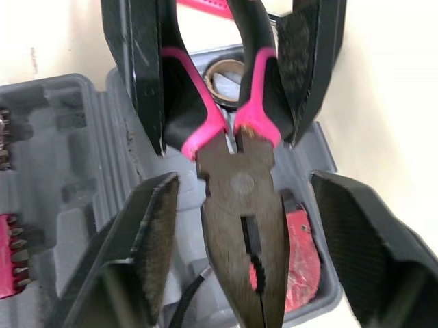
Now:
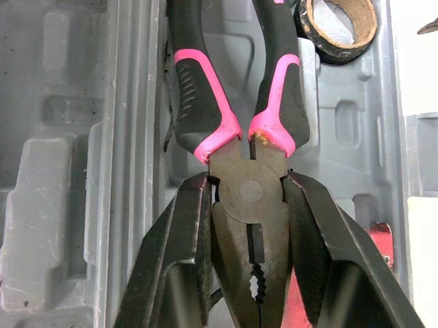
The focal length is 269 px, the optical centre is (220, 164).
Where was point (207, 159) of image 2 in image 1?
moved
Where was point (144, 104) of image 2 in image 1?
[121, 174]
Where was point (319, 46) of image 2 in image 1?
[221, 105]
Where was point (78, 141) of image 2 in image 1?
[87, 207]
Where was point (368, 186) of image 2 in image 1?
[283, 182]
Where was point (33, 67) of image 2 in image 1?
[52, 172]
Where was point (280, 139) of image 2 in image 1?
moved
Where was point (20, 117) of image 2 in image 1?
[51, 203]
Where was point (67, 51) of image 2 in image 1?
[70, 156]
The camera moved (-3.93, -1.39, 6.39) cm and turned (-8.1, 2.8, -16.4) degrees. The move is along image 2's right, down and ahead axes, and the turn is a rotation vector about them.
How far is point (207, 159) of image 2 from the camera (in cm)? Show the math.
Same point in image 1: it moved, so can't triangulate
Estimated depth ≈ 9.1 cm
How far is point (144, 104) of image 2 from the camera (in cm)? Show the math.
Same point in image 1: (121, 174)
Lens distortion: small
Without the rotation = (121, 174) rotated by (8.1, -2.8, 16.4) degrees = (111, 105)
Disparity in x = 111 − 144 = -33 px
Pixels from centre = 111 − 220 = -109 px
Depth = (focal length × move right − pixels from centre × move ahead) ÷ disparity = (269 × (-3.93) − (-109) × 6.39) ÷ (-33) = (-1057.17 − (-696.51)) ÷ (-33) = -360.66 ÷ (-33) = 10.9 cm
